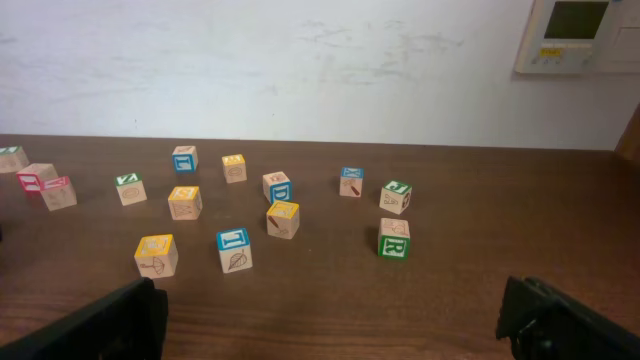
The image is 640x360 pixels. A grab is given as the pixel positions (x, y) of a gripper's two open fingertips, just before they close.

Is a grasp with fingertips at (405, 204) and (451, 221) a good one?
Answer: No

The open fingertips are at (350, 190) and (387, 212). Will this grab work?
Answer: No

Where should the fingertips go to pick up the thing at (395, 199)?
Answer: [[374, 192], [417, 213]]

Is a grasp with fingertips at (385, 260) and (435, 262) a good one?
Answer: No

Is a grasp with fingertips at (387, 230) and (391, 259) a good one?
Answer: Yes

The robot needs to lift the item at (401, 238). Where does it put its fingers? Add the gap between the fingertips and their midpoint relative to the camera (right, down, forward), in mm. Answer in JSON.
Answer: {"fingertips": [[367, 242], [415, 246]], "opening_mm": 53, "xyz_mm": [84, 74, 365]}

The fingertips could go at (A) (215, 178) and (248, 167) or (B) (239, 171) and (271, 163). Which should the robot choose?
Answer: A

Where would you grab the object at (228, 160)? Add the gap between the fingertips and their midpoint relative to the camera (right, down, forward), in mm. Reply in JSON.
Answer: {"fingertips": [[212, 179], [255, 170]], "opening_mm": 66, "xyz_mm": [-125, -6, 495]}

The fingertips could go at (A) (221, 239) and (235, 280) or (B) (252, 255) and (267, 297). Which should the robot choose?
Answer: A

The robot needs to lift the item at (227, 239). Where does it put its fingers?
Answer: [[209, 262], [259, 250]]

